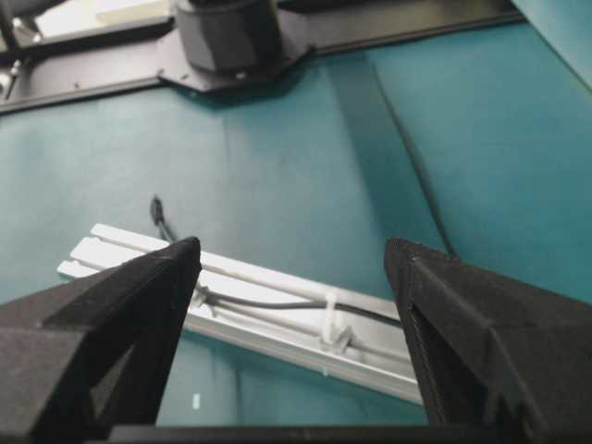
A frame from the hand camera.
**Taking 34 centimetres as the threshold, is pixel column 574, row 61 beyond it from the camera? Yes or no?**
yes

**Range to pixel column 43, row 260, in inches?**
22.4

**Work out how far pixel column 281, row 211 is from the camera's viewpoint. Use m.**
0.577

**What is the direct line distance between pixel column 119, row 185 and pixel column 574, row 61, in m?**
0.524

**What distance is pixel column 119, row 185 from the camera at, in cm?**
63.5

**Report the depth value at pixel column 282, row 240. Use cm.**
55.1

